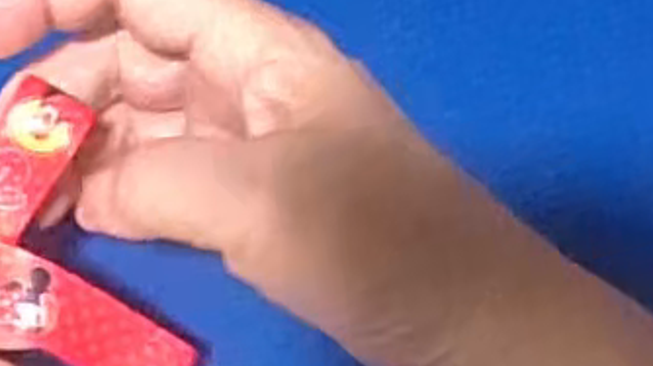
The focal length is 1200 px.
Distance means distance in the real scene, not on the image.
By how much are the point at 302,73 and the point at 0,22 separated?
7.9 centimetres

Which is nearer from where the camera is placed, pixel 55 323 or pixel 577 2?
pixel 55 323

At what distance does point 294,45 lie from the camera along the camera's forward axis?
287 millimetres

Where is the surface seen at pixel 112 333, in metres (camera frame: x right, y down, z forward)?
(-0.056, 0.039, 0.310)

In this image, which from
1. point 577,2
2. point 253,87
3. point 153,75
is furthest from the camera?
point 577,2

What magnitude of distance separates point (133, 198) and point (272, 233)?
0.04m

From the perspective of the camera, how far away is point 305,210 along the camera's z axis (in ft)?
0.86

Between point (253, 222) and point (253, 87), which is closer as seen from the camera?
point (253, 222)

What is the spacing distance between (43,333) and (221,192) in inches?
2.70

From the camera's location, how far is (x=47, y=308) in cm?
29.9

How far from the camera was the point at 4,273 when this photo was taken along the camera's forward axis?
0.30m

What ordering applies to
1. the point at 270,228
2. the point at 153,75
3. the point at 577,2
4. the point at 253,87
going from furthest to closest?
the point at 577,2 → the point at 153,75 → the point at 253,87 → the point at 270,228

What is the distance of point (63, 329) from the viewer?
0.30m

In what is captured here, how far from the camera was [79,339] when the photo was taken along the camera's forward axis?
305 millimetres

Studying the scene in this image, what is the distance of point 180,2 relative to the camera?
294 mm

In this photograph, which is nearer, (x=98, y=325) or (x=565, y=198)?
(x=98, y=325)

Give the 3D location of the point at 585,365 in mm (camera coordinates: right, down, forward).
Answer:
(59, 41, 278)

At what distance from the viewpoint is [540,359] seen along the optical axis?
0.28 m

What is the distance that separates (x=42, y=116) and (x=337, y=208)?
0.277 feet

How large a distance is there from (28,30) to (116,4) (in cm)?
2.3

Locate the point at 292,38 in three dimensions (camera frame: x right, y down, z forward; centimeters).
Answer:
(-0.8, -3.5, 28.9)

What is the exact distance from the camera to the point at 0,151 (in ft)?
0.97

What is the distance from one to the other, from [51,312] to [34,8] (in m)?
0.08
